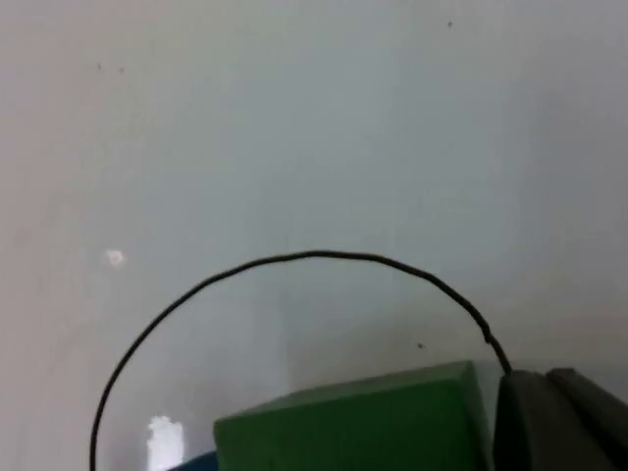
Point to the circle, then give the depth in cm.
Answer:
(314, 255), 17.7 cm

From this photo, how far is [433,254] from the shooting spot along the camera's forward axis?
0.166 m

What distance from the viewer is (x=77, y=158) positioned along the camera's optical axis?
210mm

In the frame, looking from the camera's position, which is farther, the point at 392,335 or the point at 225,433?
the point at 392,335

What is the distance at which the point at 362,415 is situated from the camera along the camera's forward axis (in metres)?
0.114

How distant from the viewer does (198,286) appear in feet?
0.613

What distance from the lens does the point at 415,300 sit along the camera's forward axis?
6.55 inches

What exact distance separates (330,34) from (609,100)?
8.2 centimetres

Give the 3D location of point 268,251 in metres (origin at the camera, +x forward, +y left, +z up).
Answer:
(0.182, 0.014, 0.000)

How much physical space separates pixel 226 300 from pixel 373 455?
0.085 m

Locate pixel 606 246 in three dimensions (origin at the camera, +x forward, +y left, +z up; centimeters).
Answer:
(15.3, -7.5, 0.1)

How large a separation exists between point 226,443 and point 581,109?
123mm

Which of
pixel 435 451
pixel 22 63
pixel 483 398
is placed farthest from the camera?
pixel 22 63

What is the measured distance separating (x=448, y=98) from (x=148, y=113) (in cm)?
9.9

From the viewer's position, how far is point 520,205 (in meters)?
0.161

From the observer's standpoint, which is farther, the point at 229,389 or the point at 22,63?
the point at 22,63

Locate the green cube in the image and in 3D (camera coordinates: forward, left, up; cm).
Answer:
[353,432], at (11.4, -0.8, -3.4)

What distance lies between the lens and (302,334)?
0.175 m

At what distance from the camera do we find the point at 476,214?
16.4 centimetres
